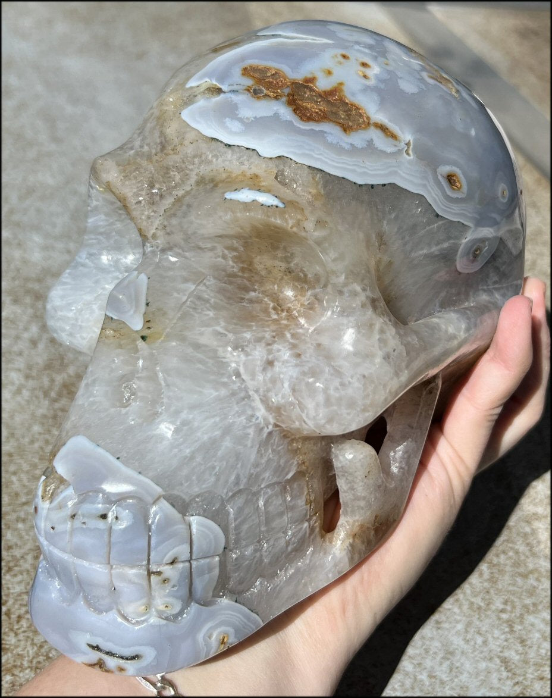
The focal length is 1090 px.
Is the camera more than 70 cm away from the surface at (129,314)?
No.
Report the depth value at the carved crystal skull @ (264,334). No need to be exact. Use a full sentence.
As far as I can tell, the carved crystal skull @ (264,334) is 29 cm from the camera.
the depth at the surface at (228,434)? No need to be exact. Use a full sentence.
The surface at (228,434) sits 28 cm from the camera.
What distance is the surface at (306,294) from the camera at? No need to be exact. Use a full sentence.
The camera is separated from the surface at (306,294) by 29 cm.
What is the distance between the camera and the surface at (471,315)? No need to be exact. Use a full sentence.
In camera coordinates, the surface at (471,315) has a depth of 30 cm.
